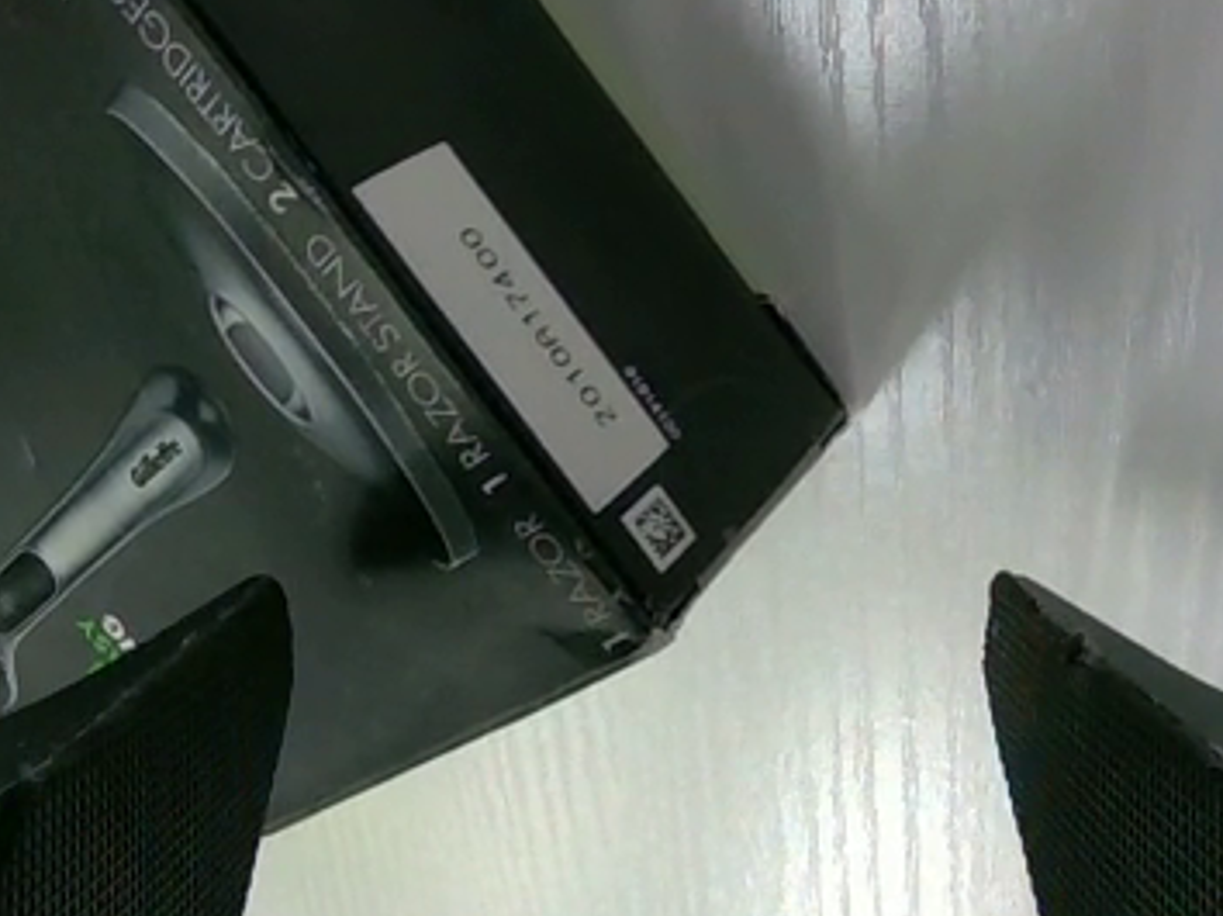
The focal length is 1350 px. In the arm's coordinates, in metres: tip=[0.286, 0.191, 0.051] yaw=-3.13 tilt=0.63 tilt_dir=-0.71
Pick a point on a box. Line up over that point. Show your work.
Box: at (264, 257)
Going straight down, the gripper lands at: (629, 613)
Gap right in the image ≈ -0.034 m
Gap up in the image ≈ 0.040 m
Image right, in the arm's axes = (cos(yaw), sin(yaw)) = (cos(-3.13), sin(-3.13)) = (-1.000, -0.012)
Image up, in the arm's axes = (-sin(yaw), cos(yaw)) = (0.012, -1.000)
Move = gap right × image right + gap up × image up = -0.034 × (-1.000, -0.012) + 0.040 × (0.012, -1.000) = (0.034, -0.040) m
Target = tip + move = (0.286, 0.191) + (0.034, -0.040) = (0.320, 0.151) m
Length of the move = √(0.034² + (-0.040)²) = 0.052 m
Lined up to begin with (within 0.02 m)? 0.052 ≥ 0.02, so no
